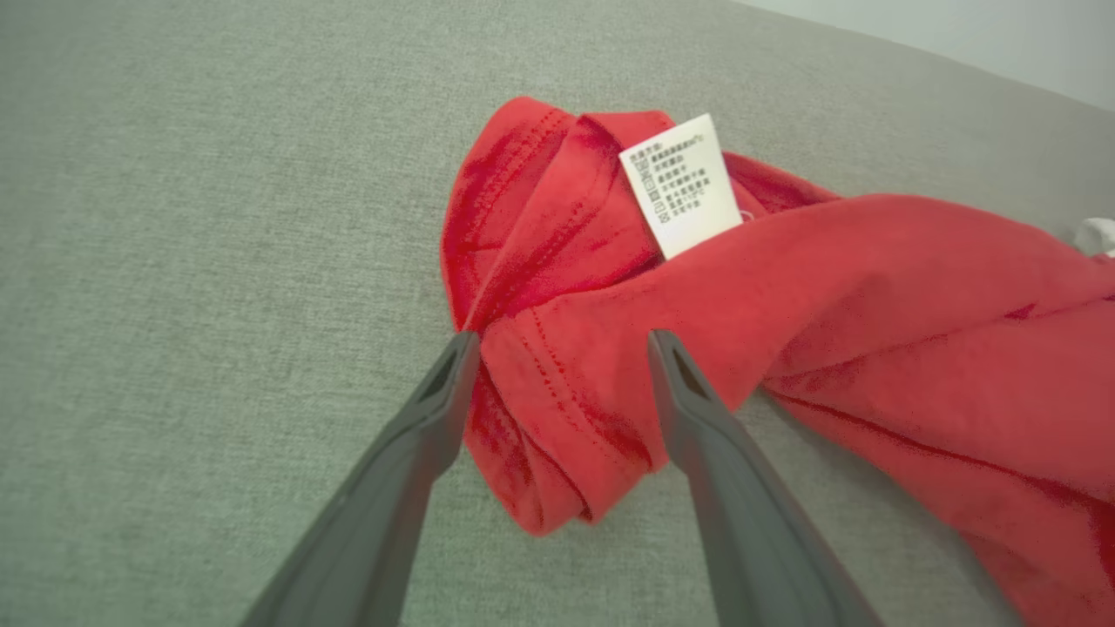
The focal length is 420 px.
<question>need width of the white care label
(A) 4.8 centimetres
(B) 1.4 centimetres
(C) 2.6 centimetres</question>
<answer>(C)</answer>
